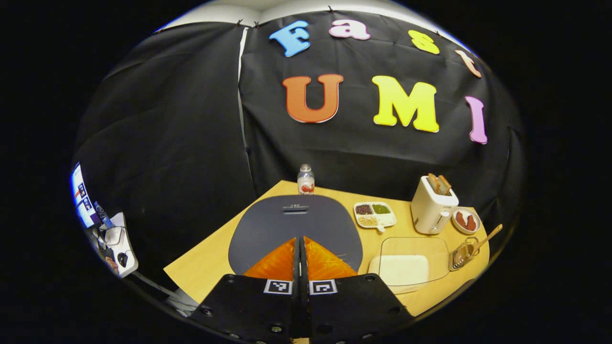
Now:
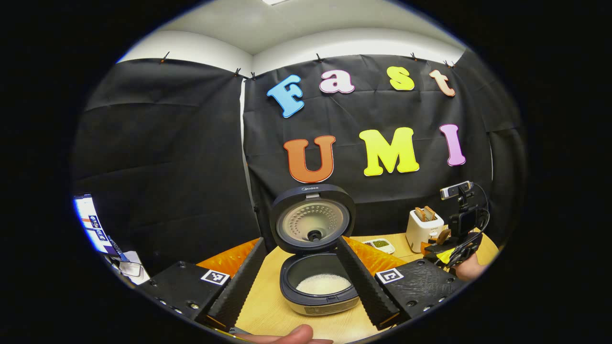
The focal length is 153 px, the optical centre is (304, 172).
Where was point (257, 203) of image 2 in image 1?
[249, 144]
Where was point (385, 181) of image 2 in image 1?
[397, 135]
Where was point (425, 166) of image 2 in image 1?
[445, 131]
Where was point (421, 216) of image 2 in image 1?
[435, 187]
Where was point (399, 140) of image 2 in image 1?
[419, 94]
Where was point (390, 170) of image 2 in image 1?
[405, 123]
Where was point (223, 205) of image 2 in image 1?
[212, 148]
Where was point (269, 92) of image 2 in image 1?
[272, 36]
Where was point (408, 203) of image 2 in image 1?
[420, 167]
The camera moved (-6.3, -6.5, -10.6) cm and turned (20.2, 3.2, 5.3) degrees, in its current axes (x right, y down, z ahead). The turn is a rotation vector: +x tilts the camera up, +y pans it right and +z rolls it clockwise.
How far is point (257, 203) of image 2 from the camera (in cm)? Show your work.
In image 1: (249, 144)
Lens distortion: too large to triangulate
Estimated depth ≈ 100.1 cm
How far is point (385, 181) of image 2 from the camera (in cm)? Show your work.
In image 1: (397, 135)
Lens distortion: too large to triangulate
Estimated depth ≈ 73.8 cm
